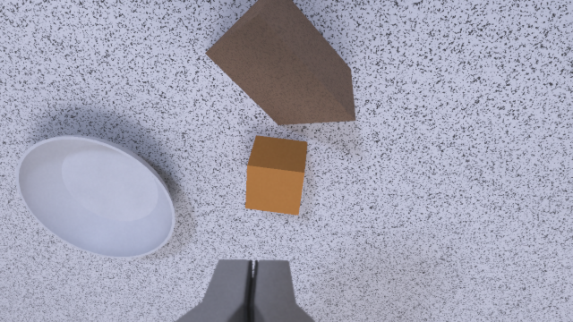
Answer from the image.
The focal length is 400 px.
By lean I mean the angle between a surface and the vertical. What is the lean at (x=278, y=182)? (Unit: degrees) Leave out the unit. 90
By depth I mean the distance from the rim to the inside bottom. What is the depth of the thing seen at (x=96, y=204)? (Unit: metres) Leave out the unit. 0.022
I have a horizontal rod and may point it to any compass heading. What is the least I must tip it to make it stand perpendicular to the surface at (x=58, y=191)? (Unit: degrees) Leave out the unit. 49
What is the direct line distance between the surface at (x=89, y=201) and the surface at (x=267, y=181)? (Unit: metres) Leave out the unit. 0.164
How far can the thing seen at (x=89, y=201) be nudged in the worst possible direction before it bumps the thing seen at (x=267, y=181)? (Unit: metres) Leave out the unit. 0.055
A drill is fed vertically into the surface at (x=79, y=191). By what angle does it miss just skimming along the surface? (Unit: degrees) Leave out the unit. 90
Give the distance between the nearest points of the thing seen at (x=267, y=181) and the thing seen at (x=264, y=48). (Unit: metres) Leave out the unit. 0.010
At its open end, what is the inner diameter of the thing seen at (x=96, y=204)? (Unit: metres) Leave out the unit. 0.114
